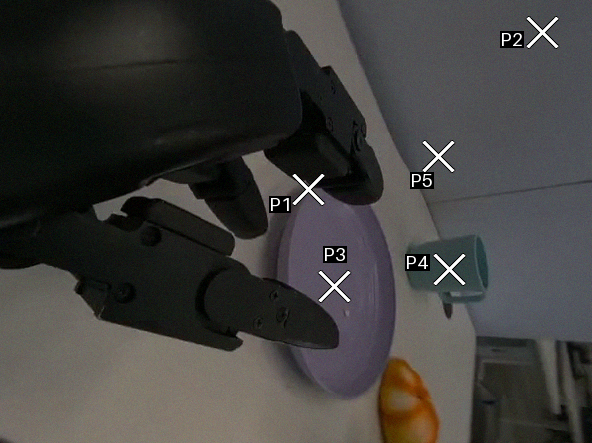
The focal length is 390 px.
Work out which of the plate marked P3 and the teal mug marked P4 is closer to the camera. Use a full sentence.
Between the plate marked P3 and the teal mug marked P4, the one more in the foreground is the plate.
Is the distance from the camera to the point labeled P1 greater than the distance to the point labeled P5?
no
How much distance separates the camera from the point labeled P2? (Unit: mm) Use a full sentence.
Relative to the camera, the point labeled P2 sits at a depth of 430 millimeters.
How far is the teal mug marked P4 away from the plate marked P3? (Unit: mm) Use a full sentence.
Between the teal mug marked P4 and the plate marked P3, the distance is 210 millimeters.
